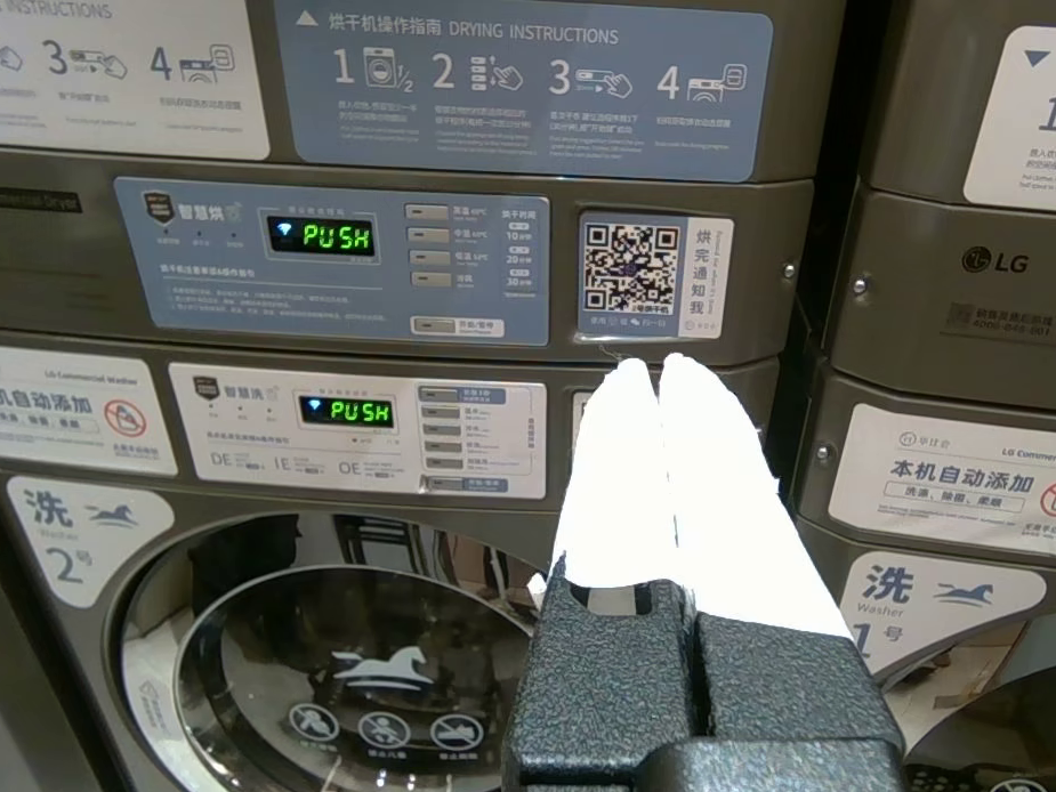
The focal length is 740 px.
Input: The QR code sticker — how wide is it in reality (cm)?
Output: 6.2
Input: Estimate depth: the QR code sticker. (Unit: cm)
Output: 48.9
